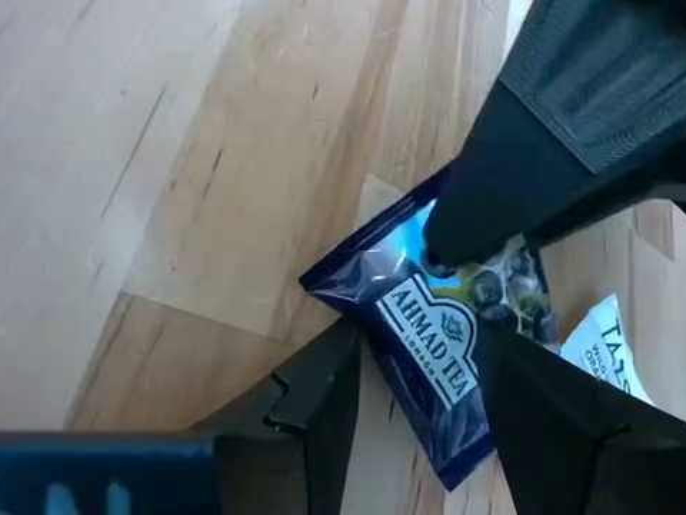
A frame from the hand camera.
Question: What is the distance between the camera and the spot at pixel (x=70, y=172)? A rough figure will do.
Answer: About 3 in.

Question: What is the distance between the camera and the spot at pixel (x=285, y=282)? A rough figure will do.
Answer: About 4 in.

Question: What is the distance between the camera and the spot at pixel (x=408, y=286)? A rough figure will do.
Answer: About 4 in.

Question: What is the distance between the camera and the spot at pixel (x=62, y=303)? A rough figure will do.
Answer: About 3 in.

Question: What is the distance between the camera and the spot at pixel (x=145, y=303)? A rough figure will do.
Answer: About 3 in.

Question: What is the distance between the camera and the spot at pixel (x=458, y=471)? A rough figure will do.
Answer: About 4 in.

